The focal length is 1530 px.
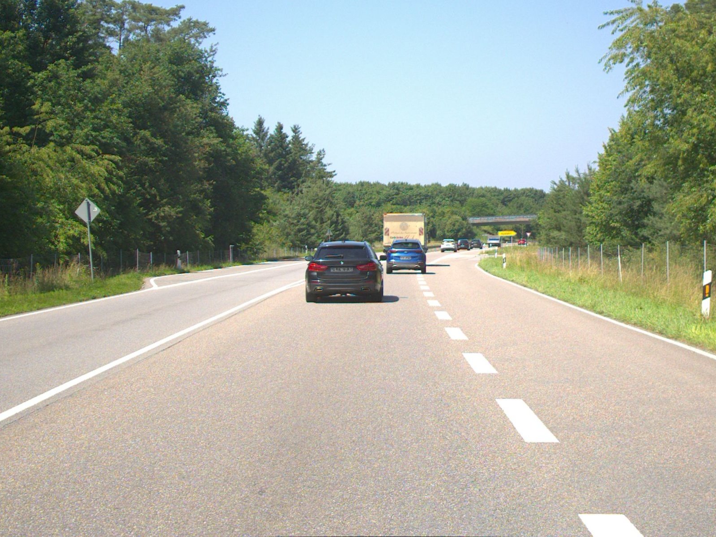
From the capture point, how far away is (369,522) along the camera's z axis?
8.21 meters

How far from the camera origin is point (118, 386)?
1534 centimetres

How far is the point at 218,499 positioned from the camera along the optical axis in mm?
8846

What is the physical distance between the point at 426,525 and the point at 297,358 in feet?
36.0

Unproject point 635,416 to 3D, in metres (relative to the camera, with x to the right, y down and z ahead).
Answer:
(2.35, 1.25, 12.97)

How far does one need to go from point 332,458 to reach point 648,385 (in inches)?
247

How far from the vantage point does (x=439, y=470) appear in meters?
9.96

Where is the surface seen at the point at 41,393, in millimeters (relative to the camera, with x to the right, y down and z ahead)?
(-3028, 1189, 14699)

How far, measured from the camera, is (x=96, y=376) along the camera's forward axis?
16508 mm

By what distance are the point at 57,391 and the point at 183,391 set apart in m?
1.21

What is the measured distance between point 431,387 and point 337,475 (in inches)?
237

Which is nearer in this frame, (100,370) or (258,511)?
(258,511)

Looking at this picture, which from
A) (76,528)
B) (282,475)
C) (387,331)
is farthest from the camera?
(387,331)

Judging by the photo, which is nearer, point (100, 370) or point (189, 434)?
point (189, 434)

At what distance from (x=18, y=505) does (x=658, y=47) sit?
34.2 meters

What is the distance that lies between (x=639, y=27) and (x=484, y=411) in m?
30.0

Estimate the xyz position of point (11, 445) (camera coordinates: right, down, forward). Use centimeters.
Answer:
(-251, 127, 1115)

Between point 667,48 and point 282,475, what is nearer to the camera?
point 282,475

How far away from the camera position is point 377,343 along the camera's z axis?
21764 millimetres

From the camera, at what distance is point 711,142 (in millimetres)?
41301

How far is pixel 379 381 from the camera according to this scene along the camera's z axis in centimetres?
1607

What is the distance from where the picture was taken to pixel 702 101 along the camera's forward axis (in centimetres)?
4040

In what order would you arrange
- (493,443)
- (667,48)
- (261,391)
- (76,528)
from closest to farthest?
1. (76,528)
2. (493,443)
3. (261,391)
4. (667,48)
